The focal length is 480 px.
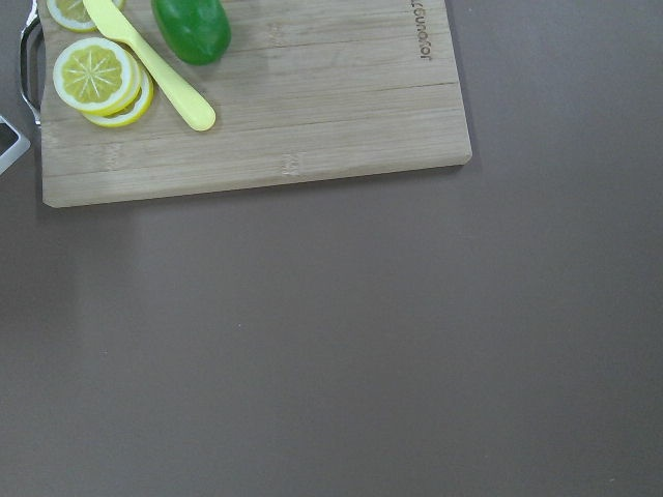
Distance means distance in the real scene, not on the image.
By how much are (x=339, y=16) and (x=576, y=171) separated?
0.767ft

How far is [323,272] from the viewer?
0.374 metres

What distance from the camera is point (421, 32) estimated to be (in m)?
0.396

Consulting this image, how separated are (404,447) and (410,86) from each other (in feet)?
0.921

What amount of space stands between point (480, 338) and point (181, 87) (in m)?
0.299

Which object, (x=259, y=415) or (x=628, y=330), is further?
(x=628, y=330)

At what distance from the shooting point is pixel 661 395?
0.373 meters

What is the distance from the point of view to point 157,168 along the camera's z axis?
36.6cm

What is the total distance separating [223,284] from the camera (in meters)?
0.369

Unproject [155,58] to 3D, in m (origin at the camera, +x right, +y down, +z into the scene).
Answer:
(-0.135, -0.148, 0.369)

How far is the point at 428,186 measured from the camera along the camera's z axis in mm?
391

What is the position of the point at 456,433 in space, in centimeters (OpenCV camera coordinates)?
(9.3, 13.6, 36.1)

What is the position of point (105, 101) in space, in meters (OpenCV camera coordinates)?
(-0.167, -0.110, 0.354)

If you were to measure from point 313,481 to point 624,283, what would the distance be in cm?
28.8

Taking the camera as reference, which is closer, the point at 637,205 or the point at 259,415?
the point at 259,415

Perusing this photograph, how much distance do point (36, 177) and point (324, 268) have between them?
235 mm

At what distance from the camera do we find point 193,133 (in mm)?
371

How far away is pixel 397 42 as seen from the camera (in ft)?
1.291

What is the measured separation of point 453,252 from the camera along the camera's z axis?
15.07 inches

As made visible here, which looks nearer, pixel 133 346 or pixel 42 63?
pixel 133 346

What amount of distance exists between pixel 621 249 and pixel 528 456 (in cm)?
18.1
